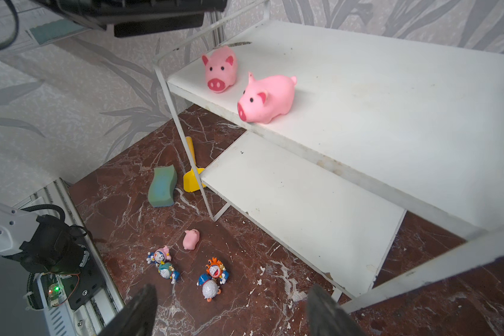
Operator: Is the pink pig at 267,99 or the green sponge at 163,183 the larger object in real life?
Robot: The green sponge
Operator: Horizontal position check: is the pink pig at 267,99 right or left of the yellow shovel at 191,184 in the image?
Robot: Right
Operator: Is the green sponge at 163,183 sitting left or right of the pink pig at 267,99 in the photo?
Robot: Left
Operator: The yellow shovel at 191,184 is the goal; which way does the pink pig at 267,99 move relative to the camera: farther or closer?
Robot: Farther
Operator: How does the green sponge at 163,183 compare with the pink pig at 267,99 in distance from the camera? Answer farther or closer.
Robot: Farther
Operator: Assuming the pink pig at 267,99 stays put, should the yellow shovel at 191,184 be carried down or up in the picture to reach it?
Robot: Up
